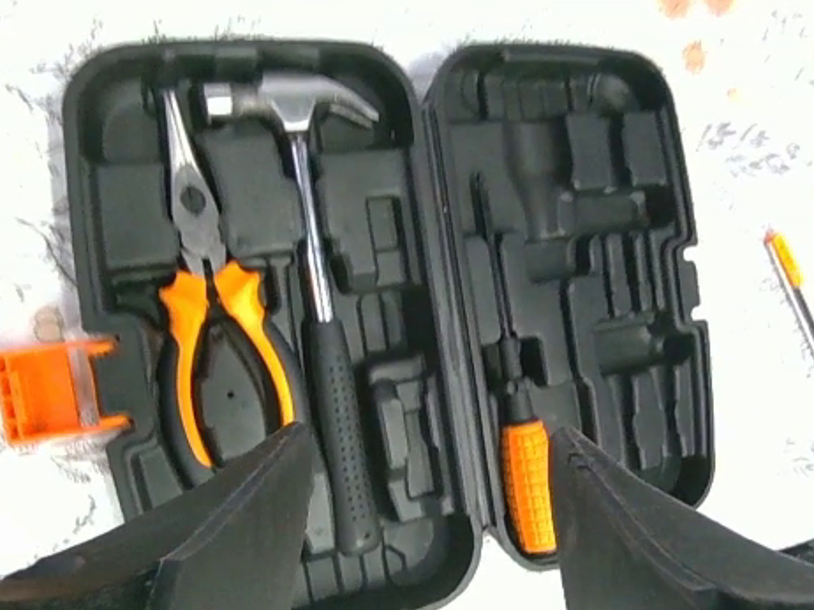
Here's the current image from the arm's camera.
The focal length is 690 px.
Q: Suppose the image were accidentally flipped horizontally. Would the thin shaft at pixel <312, 237> then show up to the left or right of the screwdriver at pixel <524, 446>?
A: Right.
Q: In the camera image, which way should you not move to go from the screwdriver at pixel <524, 446> toward the thin shaft at pixel <312, 237>, right or left?
A: Right.
Q: Trimming the picture strip by strip from its top, does the thin shaft at pixel <312, 237> survive longer than the screwdriver at pixel <524, 446>?
A: No.
Q: In a top-to-bottom list of what's in the photo, would the screwdriver at pixel <524, 446> be placed after the thin shaft at pixel <312, 237>?
A: Yes.
